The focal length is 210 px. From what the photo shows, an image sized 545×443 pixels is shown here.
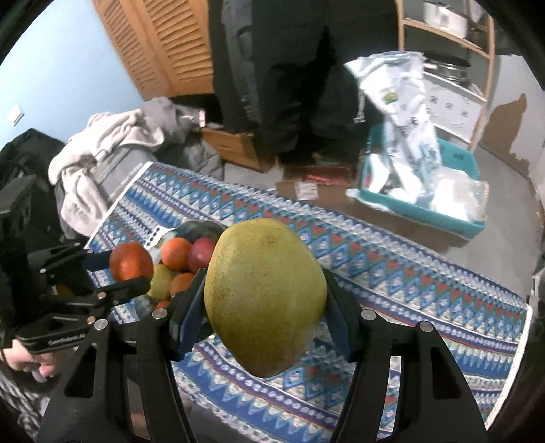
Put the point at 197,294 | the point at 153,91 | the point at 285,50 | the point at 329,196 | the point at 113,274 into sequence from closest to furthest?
the point at 197,294, the point at 113,274, the point at 285,50, the point at 329,196, the point at 153,91

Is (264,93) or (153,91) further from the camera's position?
(153,91)

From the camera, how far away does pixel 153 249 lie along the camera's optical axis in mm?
435

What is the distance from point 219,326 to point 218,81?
0.660m

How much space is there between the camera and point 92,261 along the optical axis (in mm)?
157

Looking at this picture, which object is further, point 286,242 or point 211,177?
point 211,177

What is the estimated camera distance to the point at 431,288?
255mm

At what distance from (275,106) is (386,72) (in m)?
0.279

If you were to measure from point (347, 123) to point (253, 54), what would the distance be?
0.289m

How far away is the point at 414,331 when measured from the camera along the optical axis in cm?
6.1

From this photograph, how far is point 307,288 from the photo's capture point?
0.265 feet

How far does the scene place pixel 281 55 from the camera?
13.58 inches

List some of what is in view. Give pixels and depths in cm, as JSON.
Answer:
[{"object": "large yellow-green mango", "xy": [264, 300], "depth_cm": 7.6}]

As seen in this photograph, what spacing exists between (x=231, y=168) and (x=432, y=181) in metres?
0.900

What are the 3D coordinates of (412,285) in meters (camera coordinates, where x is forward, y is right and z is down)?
(0.272, 0.246, 0.107)

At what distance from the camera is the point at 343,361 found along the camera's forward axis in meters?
0.249

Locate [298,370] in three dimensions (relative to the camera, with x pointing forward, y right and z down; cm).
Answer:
(25.2, 5.1, 22.3)

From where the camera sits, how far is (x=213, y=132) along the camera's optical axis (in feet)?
2.977
